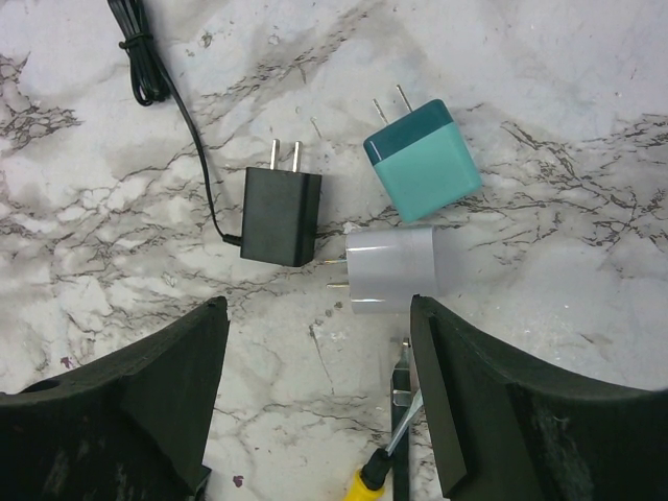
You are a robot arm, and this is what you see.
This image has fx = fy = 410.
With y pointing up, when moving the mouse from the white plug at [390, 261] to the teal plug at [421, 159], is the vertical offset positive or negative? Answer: positive
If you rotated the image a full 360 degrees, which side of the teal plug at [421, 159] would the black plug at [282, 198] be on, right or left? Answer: left
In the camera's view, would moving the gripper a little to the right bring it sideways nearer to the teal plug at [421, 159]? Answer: yes
